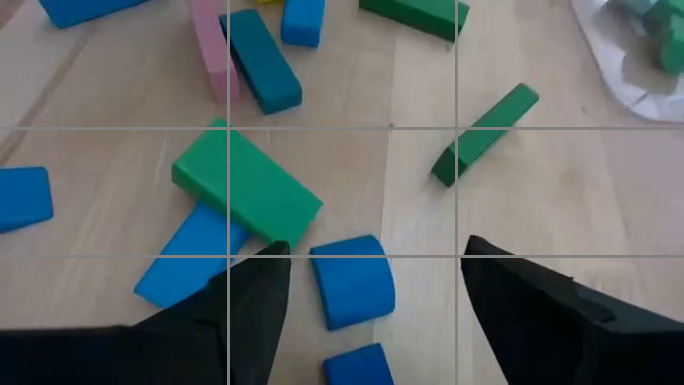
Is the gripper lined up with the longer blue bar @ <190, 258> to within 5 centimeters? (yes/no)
No.
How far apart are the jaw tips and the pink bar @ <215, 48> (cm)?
Roughly 14.6 centimeters.
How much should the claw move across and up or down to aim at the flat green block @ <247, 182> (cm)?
Left 5.2 centimeters, up 0.9 centimeters.
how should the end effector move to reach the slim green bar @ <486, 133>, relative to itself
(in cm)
Right 6.6 centimeters, up 2.2 centimeters, forward 9.0 centimeters.
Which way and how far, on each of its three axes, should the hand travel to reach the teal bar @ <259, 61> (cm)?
Left 5.9 centimeters, up 5.8 centimeters, forward 11.6 centimeters.
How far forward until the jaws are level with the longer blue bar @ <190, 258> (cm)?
Roughly 3.1 centimeters.
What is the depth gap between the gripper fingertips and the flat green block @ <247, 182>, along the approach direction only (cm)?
Roughly 4.5 centimeters.
